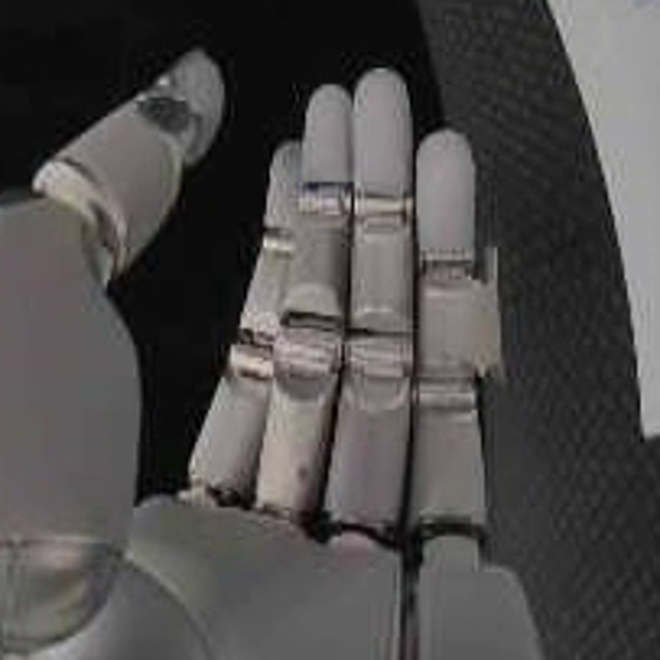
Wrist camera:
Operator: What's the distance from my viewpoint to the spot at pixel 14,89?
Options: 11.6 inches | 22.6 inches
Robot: 22.6 inches
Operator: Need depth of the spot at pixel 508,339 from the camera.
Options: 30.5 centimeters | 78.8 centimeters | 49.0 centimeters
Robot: 30.5 centimeters
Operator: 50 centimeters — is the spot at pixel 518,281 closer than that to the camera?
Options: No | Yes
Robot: Yes
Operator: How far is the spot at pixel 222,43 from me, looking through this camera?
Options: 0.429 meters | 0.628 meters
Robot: 0.628 meters
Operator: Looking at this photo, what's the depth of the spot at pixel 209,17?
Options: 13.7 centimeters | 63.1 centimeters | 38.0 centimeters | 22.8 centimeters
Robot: 63.1 centimeters
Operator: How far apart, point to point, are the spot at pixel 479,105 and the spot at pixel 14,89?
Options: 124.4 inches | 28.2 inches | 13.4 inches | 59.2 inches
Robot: 28.2 inches
